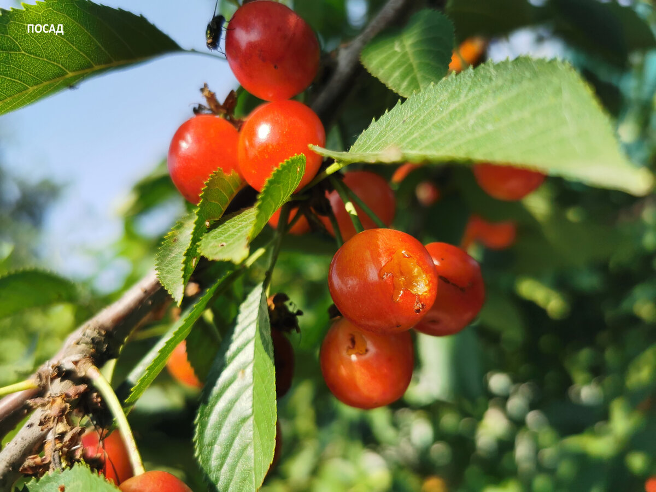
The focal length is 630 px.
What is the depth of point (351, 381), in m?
0.134
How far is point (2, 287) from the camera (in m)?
0.167
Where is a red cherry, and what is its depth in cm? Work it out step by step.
Pixel: (383, 280)
Edges: (331, 263), (434, 297)
Apparent size = sqrt((434 - 331)**2 + (297 - 263)**2) = 108 px
Physical size ~ 2.0 cm
Distance = focal length * physical size / apparent size = 630 * 2.0 / 108 = 11.7 cm
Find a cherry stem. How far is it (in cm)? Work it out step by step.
Pixel: (118, 417)
Edges: (93, 365), (143, 473)
Apparent size = sqrt((143 - 93)**2 + (473 - 365)**2) = 119 px
Physical size ~ 2.3 cm
Distance = focal length * physical size / apparent size = 630 * 2.3 / 119 = 12.2 cm
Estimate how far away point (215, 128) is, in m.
0.139
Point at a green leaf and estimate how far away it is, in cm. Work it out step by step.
Pixel: (192, 232)
Edges: (163, 285), (233, 171)
Apparent size = sqrt((233 - 163)**2 + (285 - 171)**2) = 134 px
Physical size ~ 2.5 cm
Distance = focal length * physical size / apparent size = 630 * 2.5 / 134 = 11.8 cm
